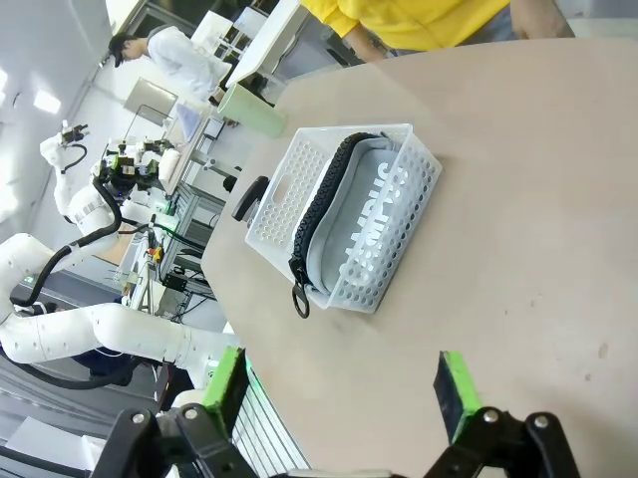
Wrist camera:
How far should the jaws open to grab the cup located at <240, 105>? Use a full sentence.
The true width of the cup located at <240, 105> is 2.9 in.

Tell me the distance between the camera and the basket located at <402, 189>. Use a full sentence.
The basket located at <402, 189> sits 14.7 in from the camera.

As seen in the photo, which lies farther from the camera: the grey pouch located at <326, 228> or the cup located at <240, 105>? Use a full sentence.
As for the grey pouch located at <326, 228> and the cup located at <240, 105>, the farther away is the cup.

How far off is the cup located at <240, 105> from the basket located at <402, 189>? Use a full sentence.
The distance separating the basket located at <402, 189> and the cup located at <240, 105> is roughly 22.6 in.

